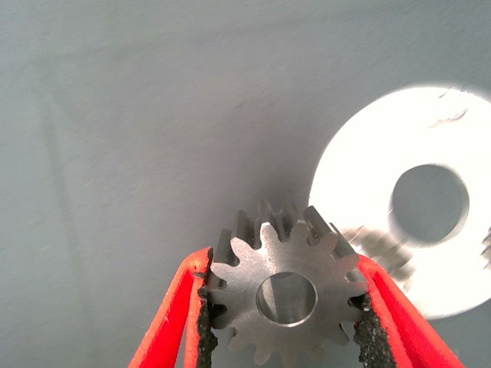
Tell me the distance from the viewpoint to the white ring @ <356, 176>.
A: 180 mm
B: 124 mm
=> A
